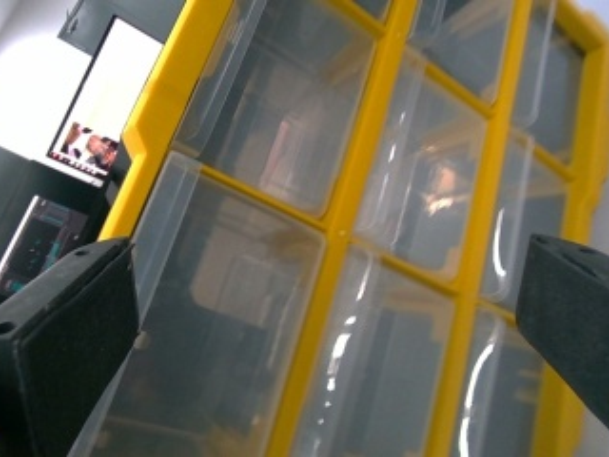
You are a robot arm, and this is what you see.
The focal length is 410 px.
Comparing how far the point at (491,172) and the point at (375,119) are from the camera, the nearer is the point at (375,119).
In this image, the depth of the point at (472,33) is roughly 27.6 centimetres.
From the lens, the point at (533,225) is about 29.5 centimetres away.
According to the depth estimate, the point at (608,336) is 7.4 centimetres from the camera.
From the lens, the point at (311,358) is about 18.6 centimetres away.
